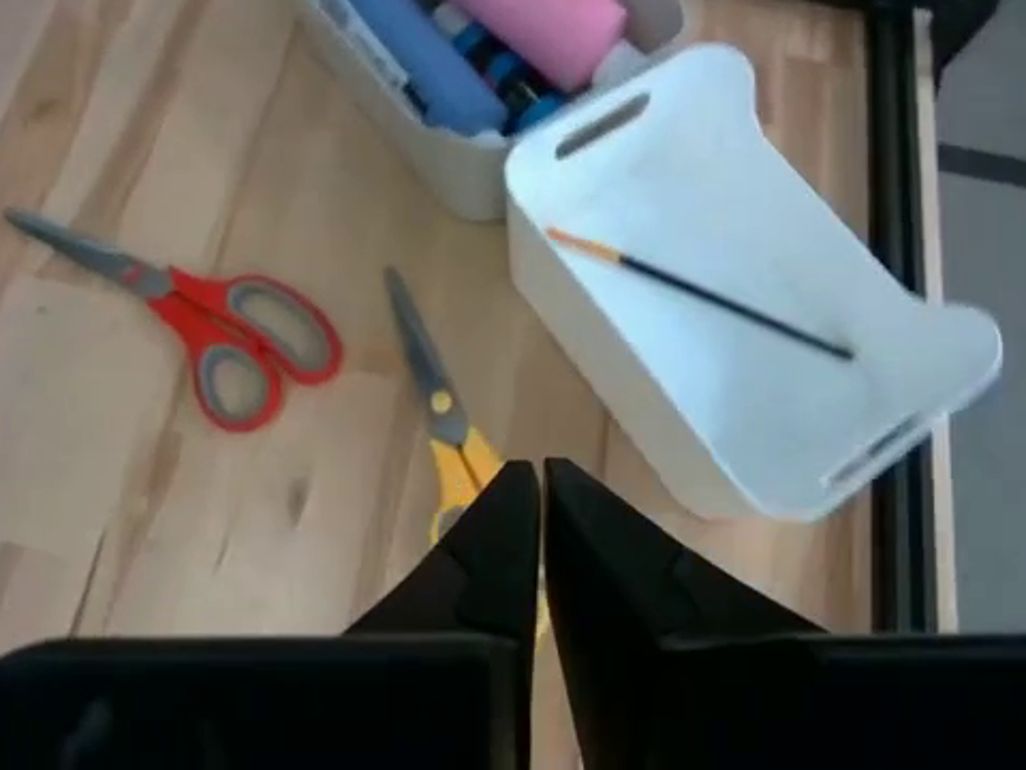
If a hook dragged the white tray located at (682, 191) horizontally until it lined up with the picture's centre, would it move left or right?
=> left
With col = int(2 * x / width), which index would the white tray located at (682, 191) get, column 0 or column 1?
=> column 1
